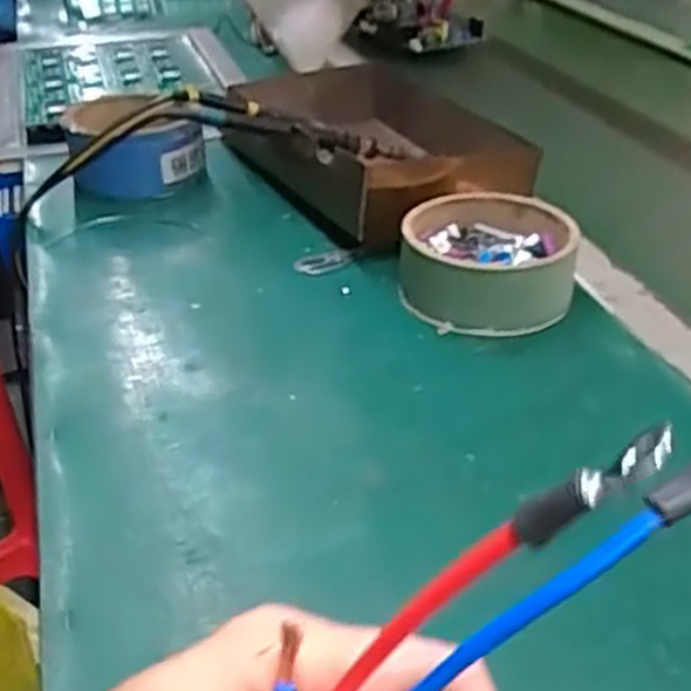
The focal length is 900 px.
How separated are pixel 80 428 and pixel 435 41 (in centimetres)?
92.0

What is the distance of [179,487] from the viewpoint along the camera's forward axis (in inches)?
19.21

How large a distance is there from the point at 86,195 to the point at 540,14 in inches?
43.97

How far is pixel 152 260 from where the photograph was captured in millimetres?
725

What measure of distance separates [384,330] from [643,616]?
28.4 cm

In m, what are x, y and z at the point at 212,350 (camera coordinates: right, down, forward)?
(-0.089, 0.004, 0.599)

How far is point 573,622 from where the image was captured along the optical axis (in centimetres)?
40.1

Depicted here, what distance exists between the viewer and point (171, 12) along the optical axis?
5.119ft

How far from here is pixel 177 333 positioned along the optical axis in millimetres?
627

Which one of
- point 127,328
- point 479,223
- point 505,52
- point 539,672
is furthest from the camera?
point 505,52

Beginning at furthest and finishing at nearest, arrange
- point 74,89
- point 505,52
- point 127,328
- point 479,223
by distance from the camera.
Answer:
point 505,52, point 74,89, point 479,223, point 127,328

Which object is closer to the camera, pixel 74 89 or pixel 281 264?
pixel 281 264

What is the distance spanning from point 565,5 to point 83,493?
4.575 ft

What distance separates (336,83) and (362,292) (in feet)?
1.134

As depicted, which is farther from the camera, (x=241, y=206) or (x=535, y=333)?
(x=241, y=206)

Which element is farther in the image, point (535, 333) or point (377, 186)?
point (377, 186)

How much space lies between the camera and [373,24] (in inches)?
53.94

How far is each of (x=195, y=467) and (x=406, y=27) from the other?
97.6 centimetres

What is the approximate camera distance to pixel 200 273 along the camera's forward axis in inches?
27.81

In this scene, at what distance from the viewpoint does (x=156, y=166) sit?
82.6 cm

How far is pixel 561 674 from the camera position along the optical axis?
38.4 cm

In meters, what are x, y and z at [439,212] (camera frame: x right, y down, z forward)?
(0.071, -0.101, 0.691)

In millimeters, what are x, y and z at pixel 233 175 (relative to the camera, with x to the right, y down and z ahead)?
(-109, -166, 879)
